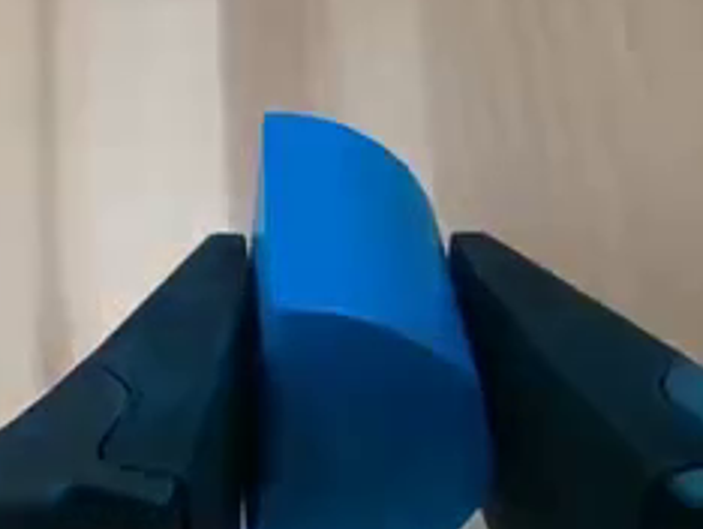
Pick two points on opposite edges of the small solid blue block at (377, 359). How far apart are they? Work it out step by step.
Actual size ≈ 1.7 cm
Endpoints: (265, 355), (472, 363)
Apparent size = sqrt((472 - 265)^2 + (363 - 355)^2) = 207 px
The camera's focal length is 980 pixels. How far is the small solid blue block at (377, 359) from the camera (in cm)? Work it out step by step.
Depth = focal length * actual size / apparent size = 980 * 1.7 / 207 = 8.0 cm
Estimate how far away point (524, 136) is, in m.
0.21
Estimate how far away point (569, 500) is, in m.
0.07
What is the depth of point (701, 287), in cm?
20.0
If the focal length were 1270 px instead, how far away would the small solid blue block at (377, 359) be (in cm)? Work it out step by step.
Depth = focal length * actual size / apparent size = 1270 * 1.7 / 207 = 10.4 cm
